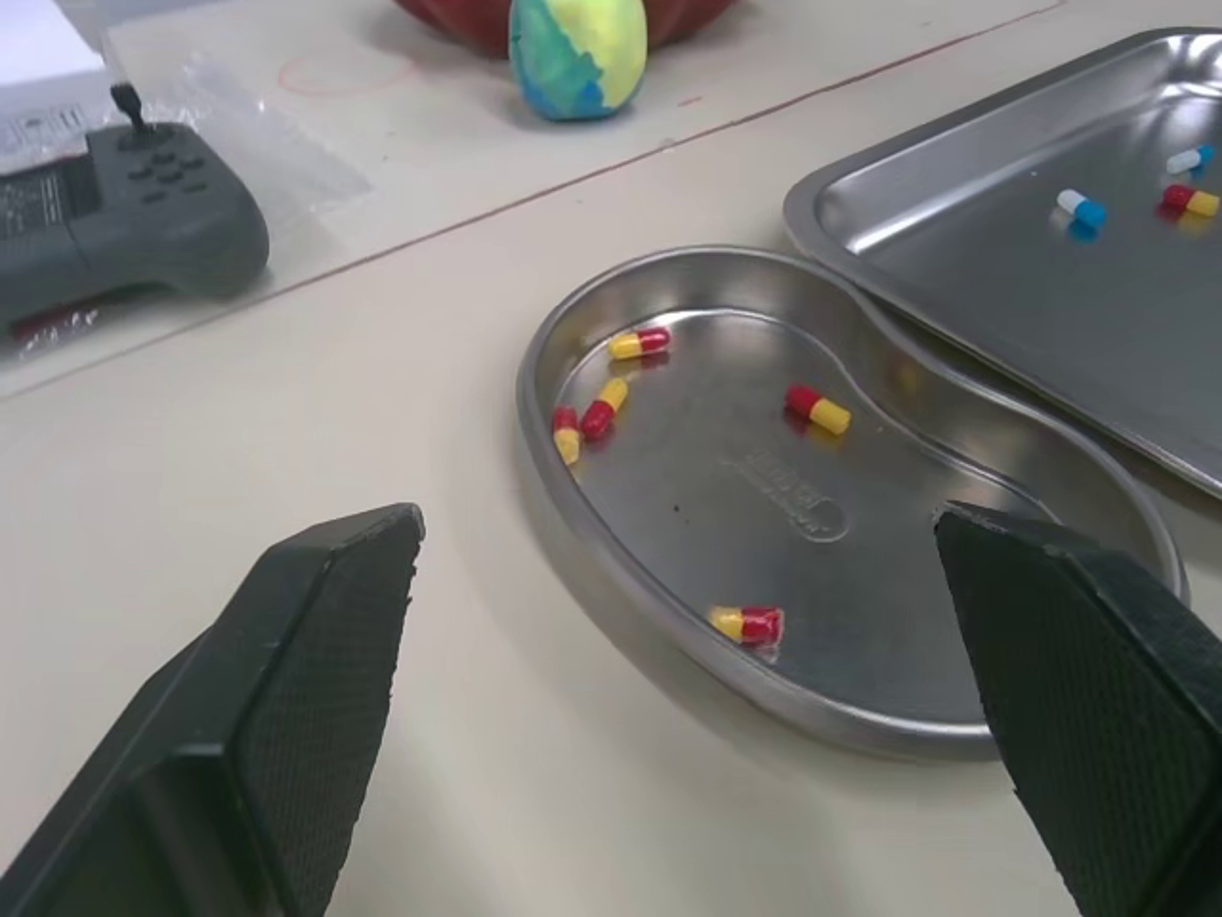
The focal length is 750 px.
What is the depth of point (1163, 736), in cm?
6.0
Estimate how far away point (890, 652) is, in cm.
16.7
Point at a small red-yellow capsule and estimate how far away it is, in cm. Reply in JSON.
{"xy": [631, 344], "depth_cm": 24.0}
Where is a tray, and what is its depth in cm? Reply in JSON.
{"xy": [715, 501], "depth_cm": 20.3}
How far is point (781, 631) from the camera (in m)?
0.17
